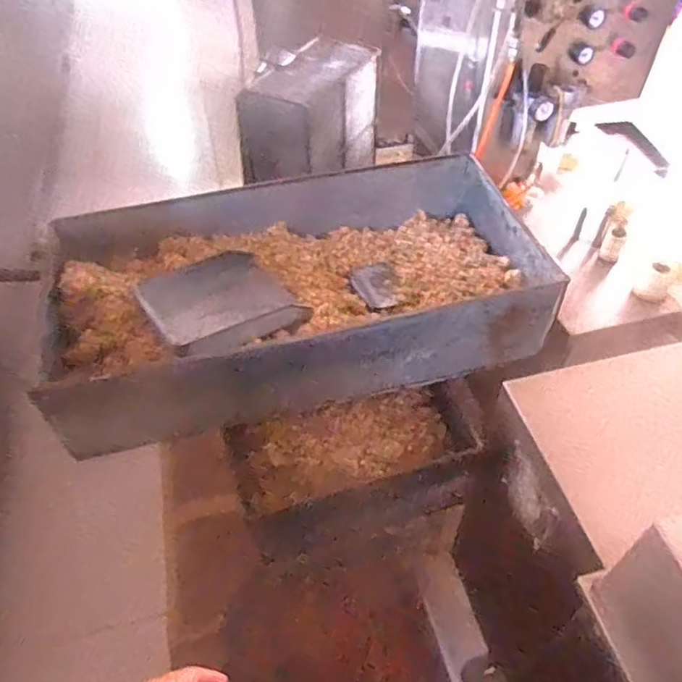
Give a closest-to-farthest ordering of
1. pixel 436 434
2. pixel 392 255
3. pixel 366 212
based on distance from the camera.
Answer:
pixel 436 434
pixel 392 255
pixel 366 212

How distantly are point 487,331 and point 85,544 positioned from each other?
1.24m

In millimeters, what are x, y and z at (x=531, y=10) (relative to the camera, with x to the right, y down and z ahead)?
(410, -714, 1237)

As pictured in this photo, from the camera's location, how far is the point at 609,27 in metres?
1.34

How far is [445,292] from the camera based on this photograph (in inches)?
45.92

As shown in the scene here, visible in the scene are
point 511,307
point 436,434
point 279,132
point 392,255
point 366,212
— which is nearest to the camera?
point 511,307

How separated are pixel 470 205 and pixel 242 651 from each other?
1190mm

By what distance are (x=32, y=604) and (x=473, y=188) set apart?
1.49m

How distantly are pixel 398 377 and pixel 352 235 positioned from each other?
0.44 m

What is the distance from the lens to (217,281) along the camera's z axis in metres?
1.19

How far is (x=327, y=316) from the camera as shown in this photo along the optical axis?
1.11 m

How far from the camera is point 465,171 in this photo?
1328mm

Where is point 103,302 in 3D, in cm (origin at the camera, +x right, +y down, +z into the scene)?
(-45.0, -7.4, 108.7)

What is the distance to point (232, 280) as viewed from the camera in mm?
1193

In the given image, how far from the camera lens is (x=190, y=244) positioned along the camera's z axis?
1269 millimetres

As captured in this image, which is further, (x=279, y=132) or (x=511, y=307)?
(x=279, y=132)

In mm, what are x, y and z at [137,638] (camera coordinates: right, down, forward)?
(-548, 804, 1546)

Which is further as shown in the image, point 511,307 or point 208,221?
point 208,221

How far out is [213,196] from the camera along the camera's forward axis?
1.39 metres

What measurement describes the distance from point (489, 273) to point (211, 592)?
103.1cm

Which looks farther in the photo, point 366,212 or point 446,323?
point 366,212

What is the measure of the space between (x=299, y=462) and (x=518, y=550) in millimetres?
535

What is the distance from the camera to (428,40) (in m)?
1.72
